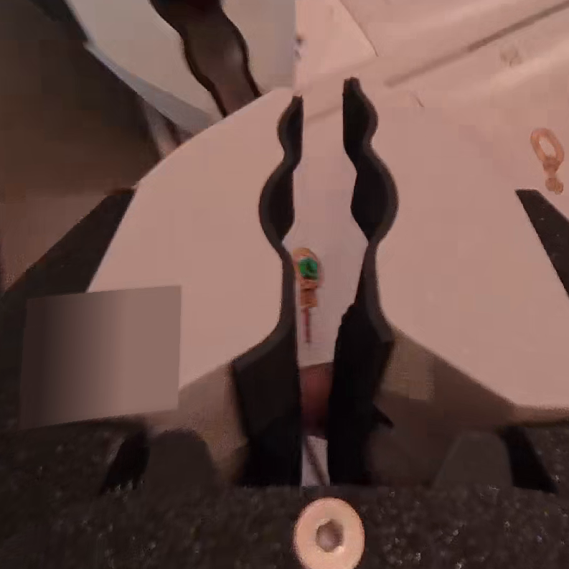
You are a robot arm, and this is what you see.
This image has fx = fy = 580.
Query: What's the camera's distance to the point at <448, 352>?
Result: Maybe 0.071 metres.
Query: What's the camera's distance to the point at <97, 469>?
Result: Maybe 0.066 metres.
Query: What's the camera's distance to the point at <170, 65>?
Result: Maybe 0.171 metres.
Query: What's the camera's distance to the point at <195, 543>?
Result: Maybe 0.057 metres.
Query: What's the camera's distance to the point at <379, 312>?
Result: Maybe 0.076 metres.
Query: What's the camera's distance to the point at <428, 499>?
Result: Maybe 0.058 metres.
